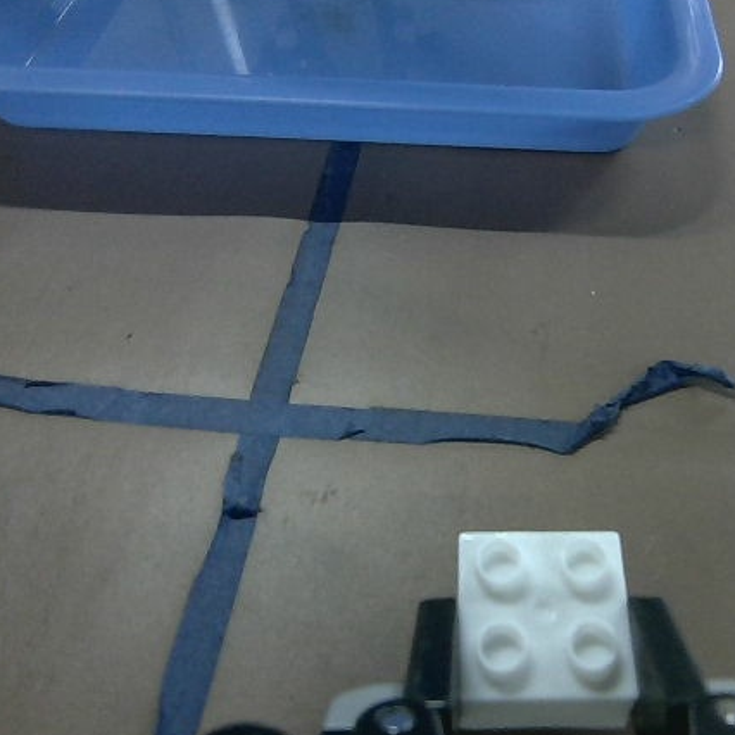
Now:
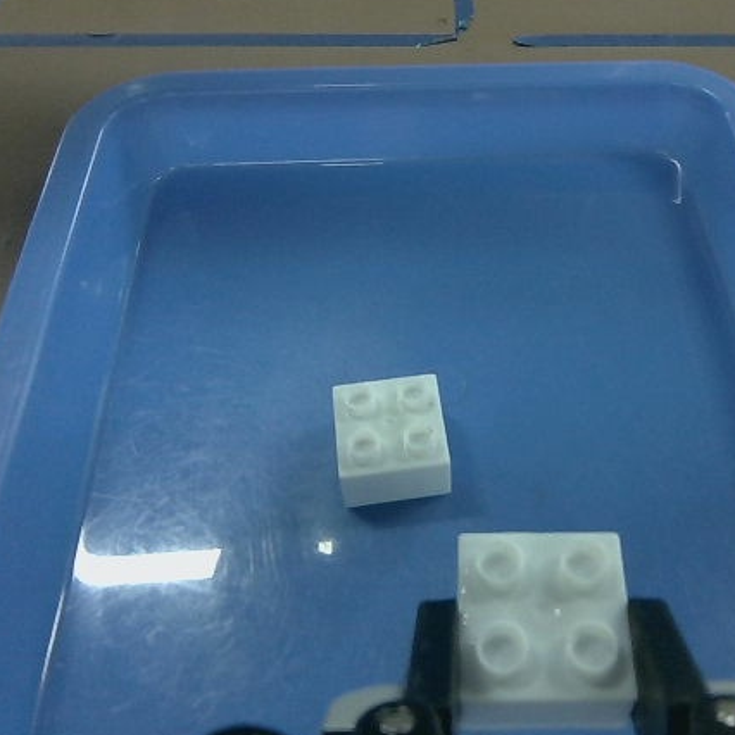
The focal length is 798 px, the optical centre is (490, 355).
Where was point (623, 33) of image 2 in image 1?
out of view
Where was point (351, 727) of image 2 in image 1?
on the gripper
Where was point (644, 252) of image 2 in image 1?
out of view
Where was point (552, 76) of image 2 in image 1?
out of view
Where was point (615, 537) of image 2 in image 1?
moved
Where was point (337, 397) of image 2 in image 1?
out of view
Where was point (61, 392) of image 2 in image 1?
out of view
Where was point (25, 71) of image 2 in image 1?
out of view
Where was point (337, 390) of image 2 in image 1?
out of view
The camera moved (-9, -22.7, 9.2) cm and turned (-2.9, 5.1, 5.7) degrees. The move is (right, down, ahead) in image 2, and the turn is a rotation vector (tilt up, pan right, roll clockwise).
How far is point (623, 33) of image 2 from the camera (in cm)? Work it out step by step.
In image 1: out of view, so can't triangulate
Depth: about 40.1 cm
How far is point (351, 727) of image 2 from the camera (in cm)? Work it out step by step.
In image 1: it moves with the camera, so can't triangulate
Depth: about 11.1 cm
